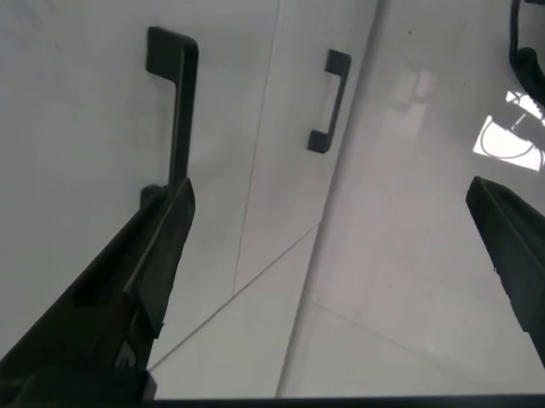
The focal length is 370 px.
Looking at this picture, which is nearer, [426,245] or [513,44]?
[513,44]

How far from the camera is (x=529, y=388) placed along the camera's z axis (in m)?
0.485

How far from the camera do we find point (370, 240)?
0.551 m

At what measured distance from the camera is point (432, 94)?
0.457 metres

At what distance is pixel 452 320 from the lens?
51.6 cm

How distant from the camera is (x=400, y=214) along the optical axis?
518mm

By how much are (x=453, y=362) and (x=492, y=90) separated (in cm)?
38.8

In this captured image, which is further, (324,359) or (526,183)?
(324,359)

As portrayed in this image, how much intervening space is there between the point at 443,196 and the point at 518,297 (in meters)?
0.420

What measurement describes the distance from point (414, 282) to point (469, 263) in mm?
83

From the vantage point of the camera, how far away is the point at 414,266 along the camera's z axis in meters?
0.526

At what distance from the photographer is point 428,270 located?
1.693 feet

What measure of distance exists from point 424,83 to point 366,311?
353 mm

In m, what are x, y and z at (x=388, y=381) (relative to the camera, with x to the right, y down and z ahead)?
(0.193, 0.295, 0.602)

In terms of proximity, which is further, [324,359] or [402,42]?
[324,359]

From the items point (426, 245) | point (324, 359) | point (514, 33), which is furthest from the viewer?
point (324, 359)

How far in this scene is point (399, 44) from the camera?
0.462m

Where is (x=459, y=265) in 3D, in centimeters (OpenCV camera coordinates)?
(25.6, 8.5, 49.1)

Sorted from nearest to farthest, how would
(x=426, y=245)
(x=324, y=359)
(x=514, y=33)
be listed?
(x=514, y=33)
(x=426, y=245)
(x=324, y=359)

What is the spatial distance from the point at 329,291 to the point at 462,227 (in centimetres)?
23.7

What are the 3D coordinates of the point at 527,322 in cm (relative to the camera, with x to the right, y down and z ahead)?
(6.6, 3.1, 9.0)

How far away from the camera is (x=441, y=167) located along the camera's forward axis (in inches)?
18.62

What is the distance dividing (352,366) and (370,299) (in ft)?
0.467
